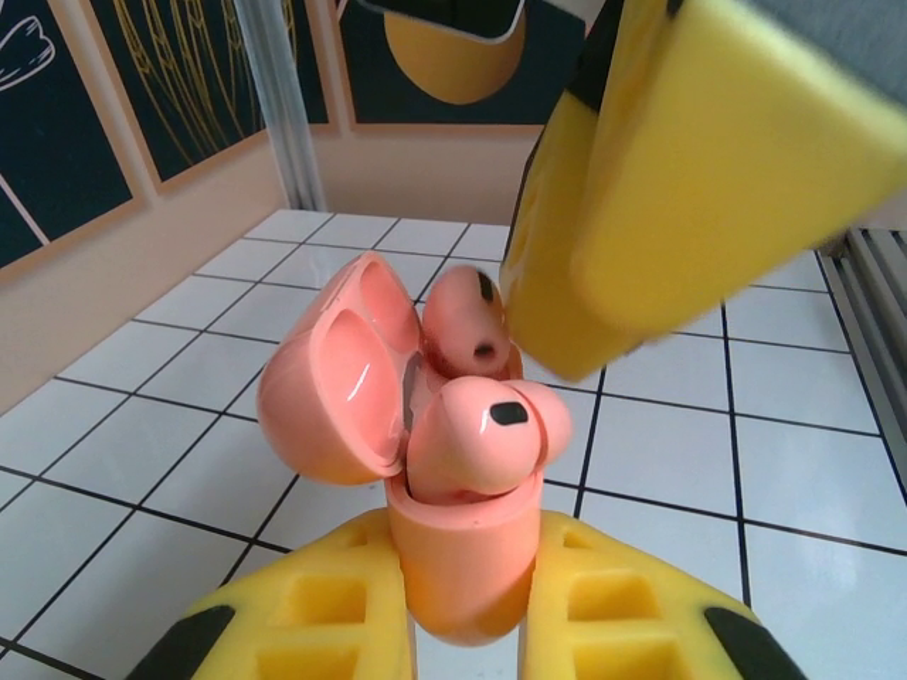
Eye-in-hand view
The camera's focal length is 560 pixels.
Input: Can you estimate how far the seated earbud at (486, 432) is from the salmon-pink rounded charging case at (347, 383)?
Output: About 0.8in.
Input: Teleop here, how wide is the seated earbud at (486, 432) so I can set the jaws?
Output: About 0.6in.
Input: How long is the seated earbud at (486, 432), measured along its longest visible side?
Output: About 0.8in.
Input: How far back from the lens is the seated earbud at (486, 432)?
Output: About 2.6in.
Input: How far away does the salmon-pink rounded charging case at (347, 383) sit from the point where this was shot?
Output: About 2.9in.
